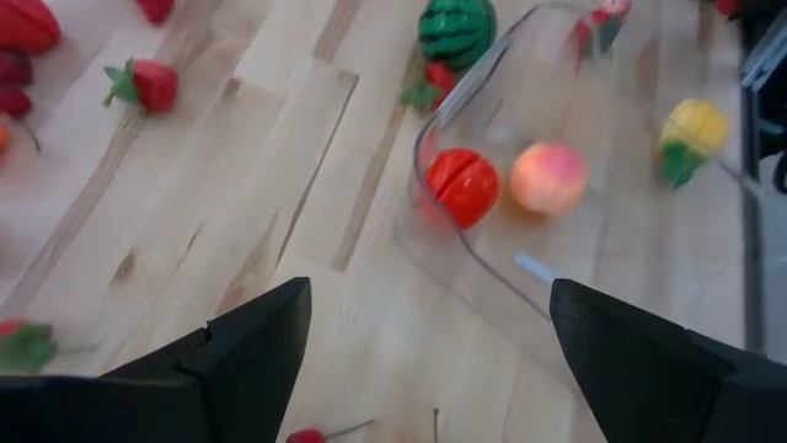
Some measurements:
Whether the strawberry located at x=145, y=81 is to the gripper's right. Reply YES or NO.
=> NO.
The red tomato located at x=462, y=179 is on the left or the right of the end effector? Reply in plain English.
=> The side of the gripper that the red tomato located at x=462, y=179 is on is the right.
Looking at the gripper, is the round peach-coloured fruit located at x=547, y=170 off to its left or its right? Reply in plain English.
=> For alignment with the round peach-coloured fruit located at x=547, y=170, the direction of travel is right.
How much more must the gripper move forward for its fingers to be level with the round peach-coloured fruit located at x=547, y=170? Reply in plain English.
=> Along the gripper's pointing direction, the round peach-coloured fruit located at x=547, y=170 lies ahead of the fingertips by 17.6 cm.
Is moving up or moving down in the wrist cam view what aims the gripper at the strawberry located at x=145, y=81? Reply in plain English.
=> For the jaws to point directly at the strawberry located at x=145, y=81, the camera frame direction is up.
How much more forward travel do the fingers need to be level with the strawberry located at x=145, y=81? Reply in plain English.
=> Along the tool axis, the strawberry located at x=145, y=81 sits beyond the tool tip by 17.4 cm.
